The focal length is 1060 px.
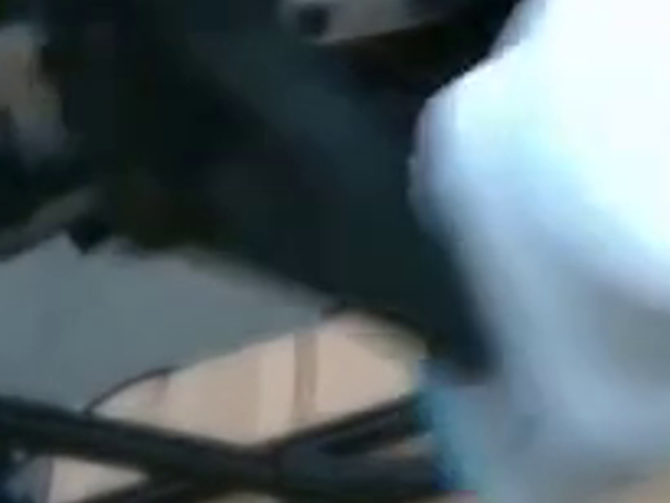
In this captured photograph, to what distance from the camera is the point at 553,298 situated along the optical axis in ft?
0.342

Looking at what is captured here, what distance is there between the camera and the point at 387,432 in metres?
0.669

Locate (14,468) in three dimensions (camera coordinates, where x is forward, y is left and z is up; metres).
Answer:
(0.713, 0.192, -0.137)

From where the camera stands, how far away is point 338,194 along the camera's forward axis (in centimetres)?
14.2

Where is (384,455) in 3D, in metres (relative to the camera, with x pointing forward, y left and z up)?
(0.659, -0.031, -0.126)

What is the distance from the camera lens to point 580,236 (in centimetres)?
9.6

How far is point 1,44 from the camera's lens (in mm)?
177

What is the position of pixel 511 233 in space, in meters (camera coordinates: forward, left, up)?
(0.107, -0.018, 0.002)

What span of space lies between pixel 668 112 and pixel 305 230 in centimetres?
6.8

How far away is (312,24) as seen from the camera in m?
0.190

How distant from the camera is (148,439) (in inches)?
23.70

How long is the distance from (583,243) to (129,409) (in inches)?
29.01

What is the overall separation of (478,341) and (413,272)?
1.3 centimetres

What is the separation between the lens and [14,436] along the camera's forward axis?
0.583 m

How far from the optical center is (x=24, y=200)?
19.3 centimetres
